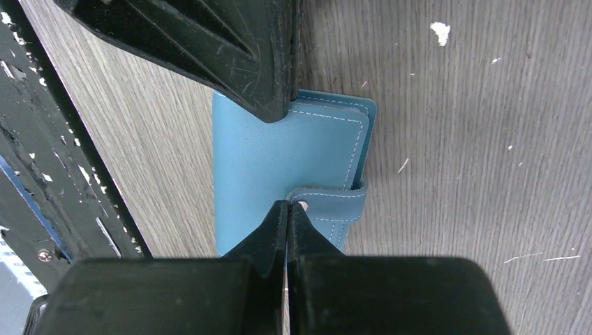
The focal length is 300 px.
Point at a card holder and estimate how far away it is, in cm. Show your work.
Location: (292, 158)
Edge pixels: (213, 173), (363, 170)
Span in pixels = √((363 − 213)² + (173 − 170)²) = 150 px
Actual span ≈ 7.6 cm
Depth = focal length × actual span / span in pixels = 300 × 7.6 / 150 = 15.2 cm
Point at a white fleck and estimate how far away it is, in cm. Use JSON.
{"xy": [438, 27], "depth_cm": 12.6}
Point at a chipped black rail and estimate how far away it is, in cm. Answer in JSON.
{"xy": [48, 150], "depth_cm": 18.4}
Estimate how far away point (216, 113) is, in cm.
14.1
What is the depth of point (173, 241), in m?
0.210
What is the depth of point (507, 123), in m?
0.142
